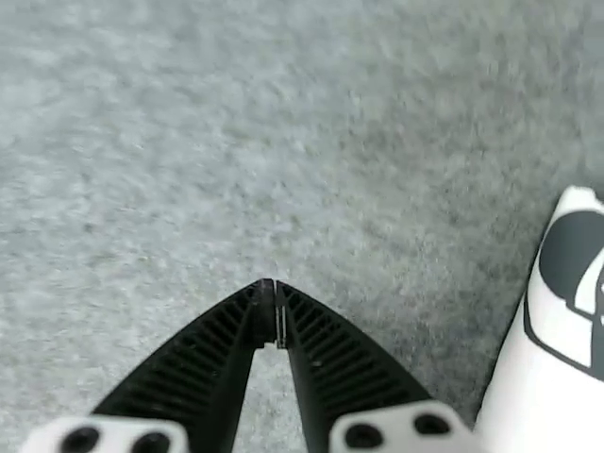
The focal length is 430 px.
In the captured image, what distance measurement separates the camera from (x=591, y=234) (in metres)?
0.171

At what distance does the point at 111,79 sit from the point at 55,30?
0.084 feet

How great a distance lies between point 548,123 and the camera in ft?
0.554

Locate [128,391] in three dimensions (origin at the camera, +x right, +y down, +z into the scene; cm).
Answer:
(-3.2, 3.3, 8.5)

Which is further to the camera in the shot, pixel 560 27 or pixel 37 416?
pixel 37 416

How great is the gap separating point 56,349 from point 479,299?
193mm

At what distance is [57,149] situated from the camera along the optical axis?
0.560 ft

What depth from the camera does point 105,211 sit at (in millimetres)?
178

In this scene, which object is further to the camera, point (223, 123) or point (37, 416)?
point (37, 416)

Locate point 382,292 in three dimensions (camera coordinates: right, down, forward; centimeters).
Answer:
(4.1, 3.1, 19.0)

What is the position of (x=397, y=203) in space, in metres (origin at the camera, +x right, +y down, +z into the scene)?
(0.044, -0.008, 0.178)

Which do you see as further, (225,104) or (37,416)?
(37,416)

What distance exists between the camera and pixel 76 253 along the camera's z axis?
183 mm

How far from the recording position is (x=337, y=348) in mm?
99

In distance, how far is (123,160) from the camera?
0.566ft

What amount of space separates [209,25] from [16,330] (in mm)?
157

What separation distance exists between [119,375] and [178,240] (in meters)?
0.075

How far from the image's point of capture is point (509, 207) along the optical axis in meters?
0.179

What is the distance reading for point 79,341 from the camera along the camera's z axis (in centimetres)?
19.6

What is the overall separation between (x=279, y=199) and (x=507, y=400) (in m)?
0.133

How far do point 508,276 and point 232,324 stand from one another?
5.29 inches
